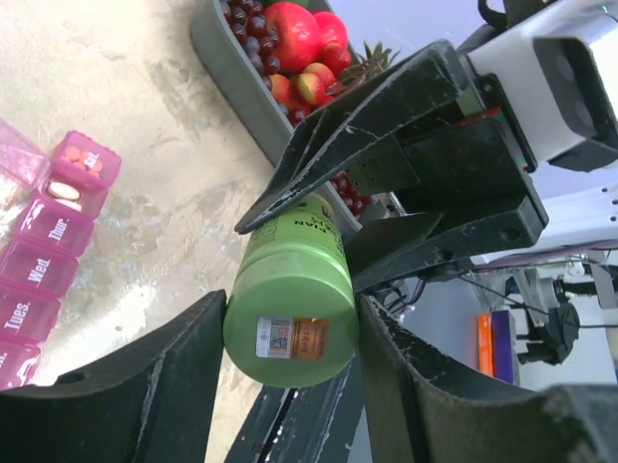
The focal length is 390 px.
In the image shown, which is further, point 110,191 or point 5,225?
point 110,191

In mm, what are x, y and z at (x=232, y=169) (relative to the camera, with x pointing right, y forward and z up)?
(-81, 414, 66)

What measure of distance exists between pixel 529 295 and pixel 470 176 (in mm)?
1400

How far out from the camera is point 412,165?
20.0cm

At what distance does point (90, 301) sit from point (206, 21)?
0.277 m

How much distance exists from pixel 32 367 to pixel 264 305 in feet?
0.581

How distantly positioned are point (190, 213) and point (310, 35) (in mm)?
264

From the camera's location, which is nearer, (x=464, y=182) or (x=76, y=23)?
(x=464, y=182)

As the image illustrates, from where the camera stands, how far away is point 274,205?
0.603 ft

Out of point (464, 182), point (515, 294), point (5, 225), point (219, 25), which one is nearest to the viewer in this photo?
point (464, 182)

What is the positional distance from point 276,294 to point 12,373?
7.18 inches

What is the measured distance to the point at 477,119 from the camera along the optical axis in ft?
0.534

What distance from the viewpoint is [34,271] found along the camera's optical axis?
0.232 meters

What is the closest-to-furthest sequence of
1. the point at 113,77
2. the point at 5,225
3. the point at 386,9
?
the point at 5,225
the point at 113,77
the point at 386,9

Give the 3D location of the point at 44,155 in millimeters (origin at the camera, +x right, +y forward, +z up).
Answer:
(-171, 251, 49)

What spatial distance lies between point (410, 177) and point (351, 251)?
0.053 m

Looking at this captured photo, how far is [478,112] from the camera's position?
16.5 cm

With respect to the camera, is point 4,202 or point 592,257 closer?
point 4,202

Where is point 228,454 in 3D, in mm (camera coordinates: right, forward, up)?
(-17, 81, -47)

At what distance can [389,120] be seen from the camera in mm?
165

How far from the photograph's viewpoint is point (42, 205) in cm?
24.5

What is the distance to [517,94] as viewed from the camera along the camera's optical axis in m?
0.158

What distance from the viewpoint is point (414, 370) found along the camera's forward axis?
0.236ft
